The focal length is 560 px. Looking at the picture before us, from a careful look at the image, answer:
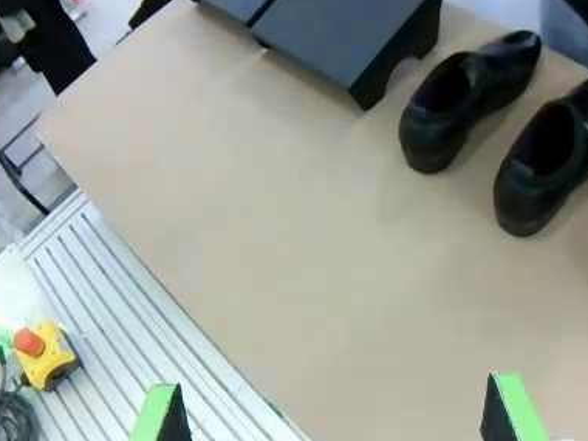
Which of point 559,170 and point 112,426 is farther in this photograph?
point 112,426

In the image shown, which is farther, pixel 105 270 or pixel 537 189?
pixel 105 270

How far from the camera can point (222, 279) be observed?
667 millimetres

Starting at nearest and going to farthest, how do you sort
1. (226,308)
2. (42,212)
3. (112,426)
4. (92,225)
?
(226,308)
(112,426)
(92,225)
(42,212)

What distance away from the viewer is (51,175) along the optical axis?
217.2 centimetres

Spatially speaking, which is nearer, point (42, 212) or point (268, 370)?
point (268, 370)

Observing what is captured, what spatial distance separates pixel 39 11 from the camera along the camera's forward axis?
1.65 m

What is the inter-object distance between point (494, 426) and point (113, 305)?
816mm

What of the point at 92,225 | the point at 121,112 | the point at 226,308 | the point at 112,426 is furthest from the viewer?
the point at 92,225

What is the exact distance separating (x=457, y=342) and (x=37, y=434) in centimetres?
64.6

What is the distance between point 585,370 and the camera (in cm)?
49.5

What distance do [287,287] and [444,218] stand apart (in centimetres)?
19.7

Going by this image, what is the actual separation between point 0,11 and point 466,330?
5.424 feet

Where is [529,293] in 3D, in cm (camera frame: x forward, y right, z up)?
(55.5, 24.9, -7.7)

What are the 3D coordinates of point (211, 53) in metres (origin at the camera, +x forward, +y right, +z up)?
(0.896, -0.139, 0.276)

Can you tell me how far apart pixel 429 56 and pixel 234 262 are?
1.306 ft

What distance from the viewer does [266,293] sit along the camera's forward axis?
0.64 meters

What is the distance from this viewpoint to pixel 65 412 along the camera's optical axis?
781 millimetres

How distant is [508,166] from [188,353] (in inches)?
19.95

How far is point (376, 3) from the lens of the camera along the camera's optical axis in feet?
2.36

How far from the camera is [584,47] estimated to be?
0.79m

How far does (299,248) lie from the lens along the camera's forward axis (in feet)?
2.17

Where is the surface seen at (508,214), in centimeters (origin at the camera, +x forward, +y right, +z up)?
(56.3, 22.5, 0.7)
